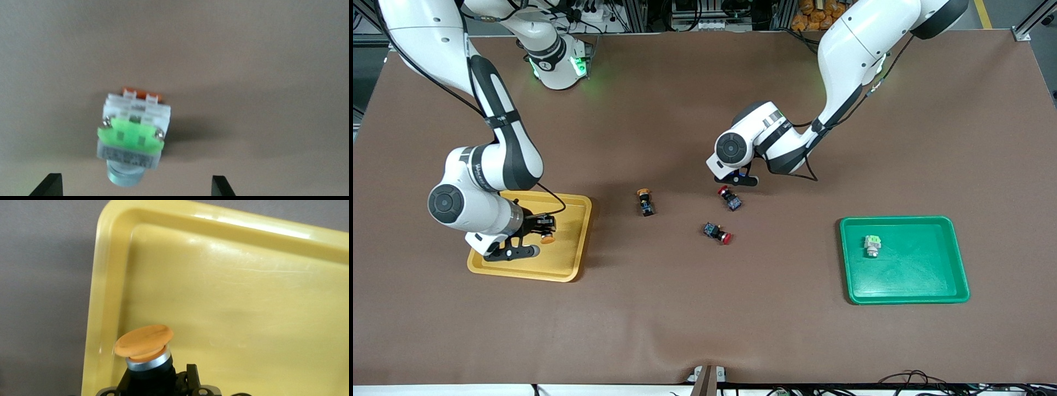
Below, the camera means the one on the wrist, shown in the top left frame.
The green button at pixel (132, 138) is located 4.8 centimetres from the end effector's fingertips.
